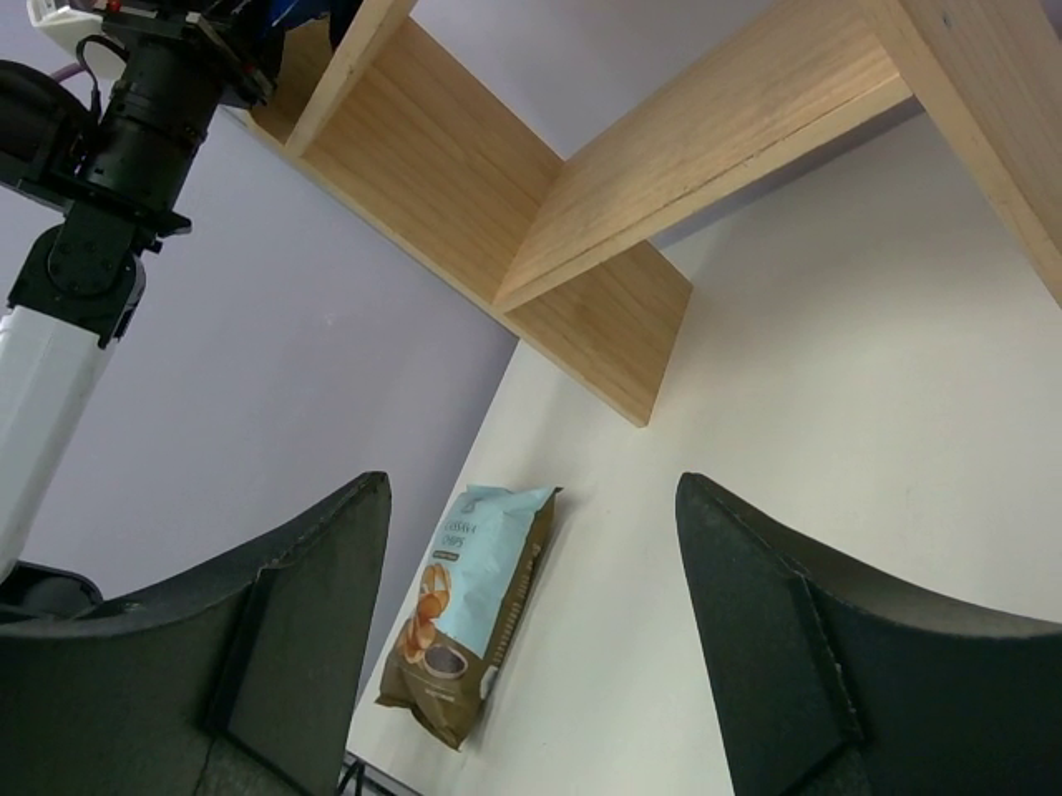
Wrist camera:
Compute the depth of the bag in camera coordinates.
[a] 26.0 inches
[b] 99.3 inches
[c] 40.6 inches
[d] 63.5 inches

a

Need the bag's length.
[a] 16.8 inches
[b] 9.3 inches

b

